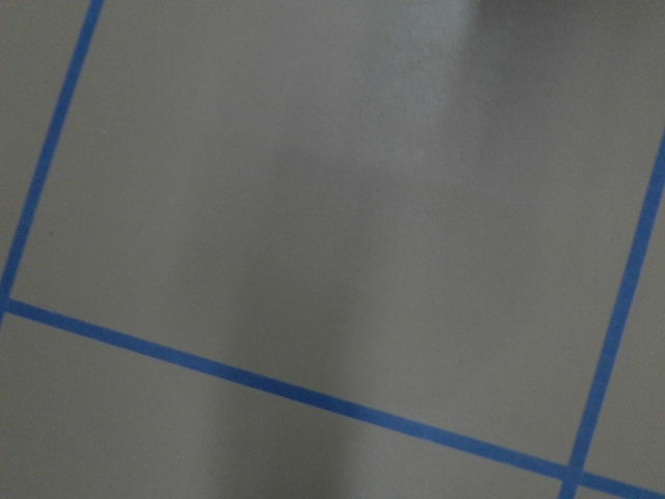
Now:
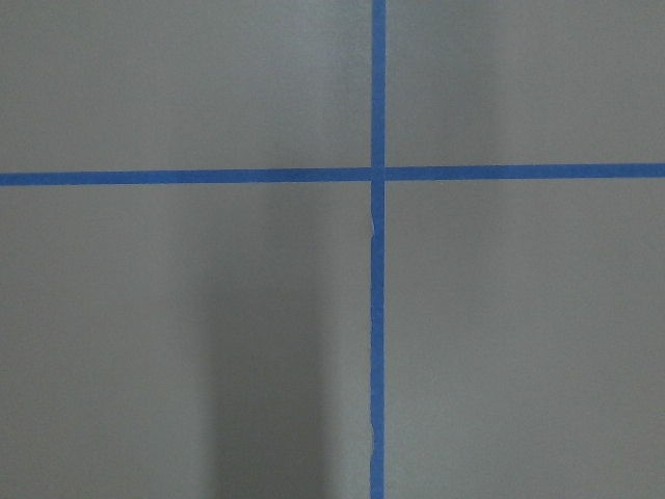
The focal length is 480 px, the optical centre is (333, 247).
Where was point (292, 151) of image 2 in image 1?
[488, 422]
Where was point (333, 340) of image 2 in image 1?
out of view
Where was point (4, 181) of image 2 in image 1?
[153, 352]
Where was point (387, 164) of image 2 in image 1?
[588, 470]
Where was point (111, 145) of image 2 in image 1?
[286, 351]
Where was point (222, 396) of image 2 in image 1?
out of view
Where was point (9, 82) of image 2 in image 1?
[188, 243]
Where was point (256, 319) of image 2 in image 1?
out of view
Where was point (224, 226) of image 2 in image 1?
[389, 481]
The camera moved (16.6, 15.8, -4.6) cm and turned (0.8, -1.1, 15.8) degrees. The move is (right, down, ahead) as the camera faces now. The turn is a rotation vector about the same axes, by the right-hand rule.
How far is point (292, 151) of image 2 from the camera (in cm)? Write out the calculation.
Same point in image 1: (488, 422)
Lens distortion: small
With the camera's turn undone = (488, 422) rotated by (-0.8, 1.1, -15.8) degrees = (542, 380)
Disparity in x = 542 - 292 = 250 px
Pixels from centre = 542 - 333 = 209 px
Depth = (focal length * move right - pixels from centre * move ahead) / disparity = (480 * 16.6 - 209 * (-4.6)) / 250 = (7968 - (-961.4)) / 250 = 8929.4 / 250 = 35.7 cm
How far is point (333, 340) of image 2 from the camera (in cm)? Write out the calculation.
Same point in image 1: out of view, so can't triangulate
Estimated depth: about 35.1 cm
